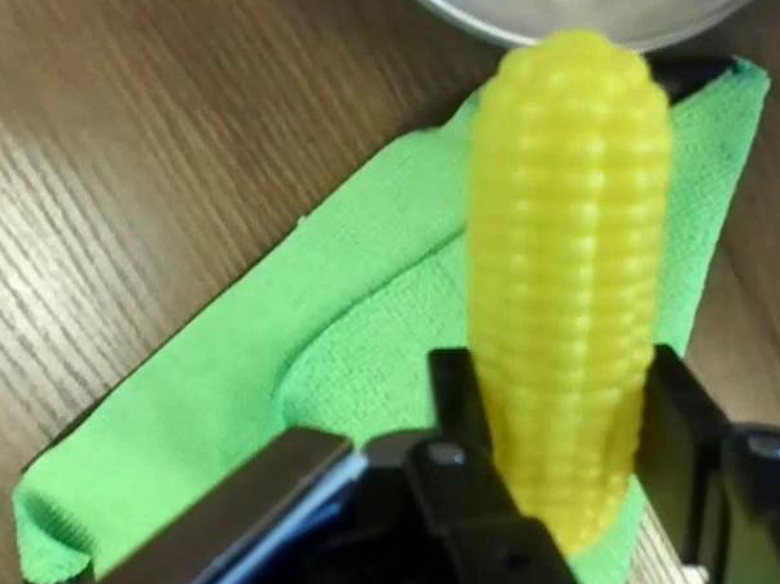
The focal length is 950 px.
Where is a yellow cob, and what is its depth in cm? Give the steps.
Position in the image: (573, 136)
Edges: (469, 286), (656, 296)
Size in pixels = √((656 − 469)² + (296 − 286)²) = 187 px
Physical size ≈ 3.0 cm
Distance = focal length × physical size ÷ size in pixels = 950 × 3.0 ÷ 187 = 15.2 cm
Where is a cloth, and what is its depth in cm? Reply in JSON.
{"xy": [302, 350], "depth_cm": 25.5}
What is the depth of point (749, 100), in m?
0.236
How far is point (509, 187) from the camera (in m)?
0.148
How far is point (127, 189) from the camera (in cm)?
23.4
